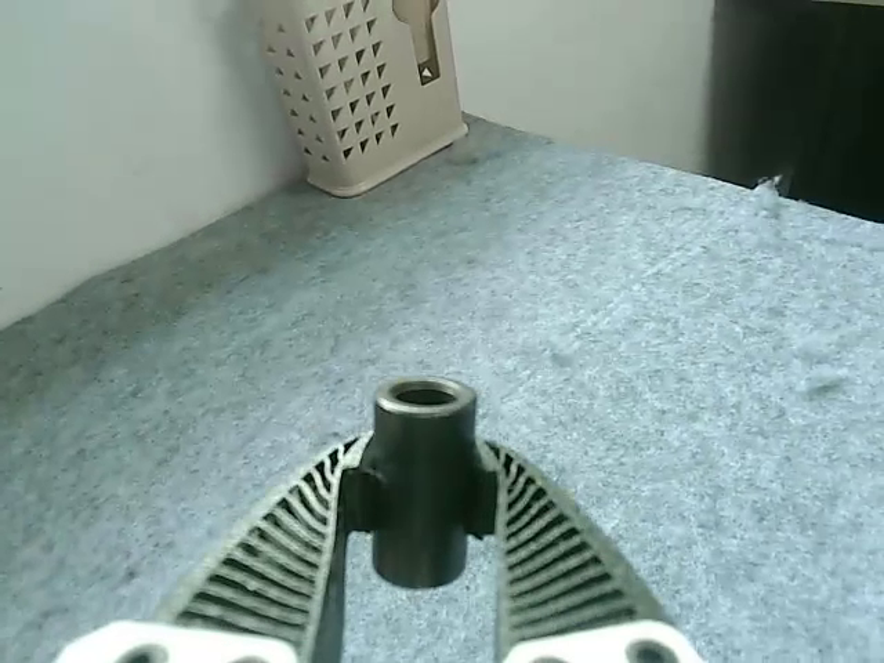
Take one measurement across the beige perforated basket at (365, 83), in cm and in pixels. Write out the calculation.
Real size ≈ 14.4 cm
Edges: (283, 102), (455, 73)
Size in the image = √((455 - 283)² + (102 - 73)²) = 174 px
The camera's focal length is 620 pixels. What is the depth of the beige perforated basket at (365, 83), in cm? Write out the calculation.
Depth = focal length · real size / size in the image = 620 · 14.4 / 174 = 51.3 cm
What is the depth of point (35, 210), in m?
0.411
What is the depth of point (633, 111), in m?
0.886
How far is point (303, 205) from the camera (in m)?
0.504
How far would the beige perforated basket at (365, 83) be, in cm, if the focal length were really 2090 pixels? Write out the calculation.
Depth = focal length · real size / size in the image = 2090 · 14.4 / 174 = 173.0 cm
